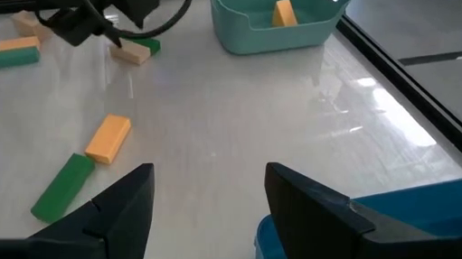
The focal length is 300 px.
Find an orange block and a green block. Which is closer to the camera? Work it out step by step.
Orange block: pixel (105, 143), depth ≈ 32.9 cm
Green block: pixel (49, 208), depth ≈ 28.0 cm
Depths: 28.0 < 32.9
Closer to the camera: green block
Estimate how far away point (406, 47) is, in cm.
193.2
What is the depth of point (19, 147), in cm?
34.6
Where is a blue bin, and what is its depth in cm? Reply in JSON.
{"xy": [437, 207], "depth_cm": 25.7}
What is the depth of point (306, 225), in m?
0.080
